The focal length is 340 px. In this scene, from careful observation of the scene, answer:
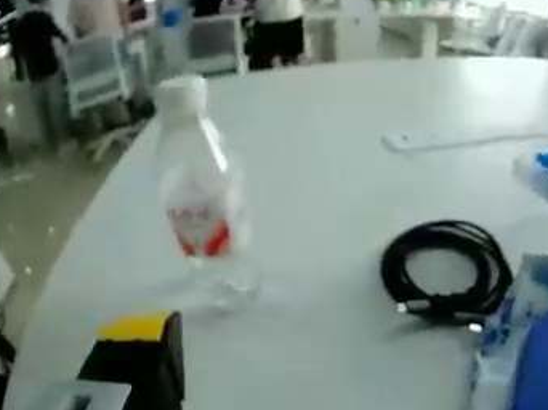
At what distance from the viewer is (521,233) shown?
0.265 meters

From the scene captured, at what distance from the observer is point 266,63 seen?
251.9cm

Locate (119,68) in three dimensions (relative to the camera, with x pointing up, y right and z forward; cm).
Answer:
(91.7, -119.2, 216.5)

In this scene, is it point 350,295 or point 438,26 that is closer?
point 350,295

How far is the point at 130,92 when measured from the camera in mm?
2368

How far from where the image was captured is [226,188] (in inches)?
8.26

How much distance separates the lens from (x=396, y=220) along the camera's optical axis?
0.322m

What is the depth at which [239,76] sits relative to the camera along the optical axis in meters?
0.957

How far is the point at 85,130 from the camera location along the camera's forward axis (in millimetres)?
2815

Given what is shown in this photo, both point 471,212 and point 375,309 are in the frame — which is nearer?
point 375,309

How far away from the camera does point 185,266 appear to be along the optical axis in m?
0.321

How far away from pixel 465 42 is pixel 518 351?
2731 millimetres

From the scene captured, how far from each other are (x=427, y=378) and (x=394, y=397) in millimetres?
25

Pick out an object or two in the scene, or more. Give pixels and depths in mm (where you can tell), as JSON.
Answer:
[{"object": "coiled black cable", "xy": [444, 269]}, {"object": "clear water bottle", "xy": [202, 217]}, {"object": "white table", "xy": [330, 197], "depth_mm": 375}, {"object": "white strip", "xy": [467, 136], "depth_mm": 447}]

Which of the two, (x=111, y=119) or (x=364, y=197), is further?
(x=111, y=119)

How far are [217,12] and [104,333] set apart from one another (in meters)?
2.435

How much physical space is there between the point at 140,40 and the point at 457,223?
11.526 ft

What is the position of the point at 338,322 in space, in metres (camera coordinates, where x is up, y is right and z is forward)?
(-0.088, 0.044, 0.241)
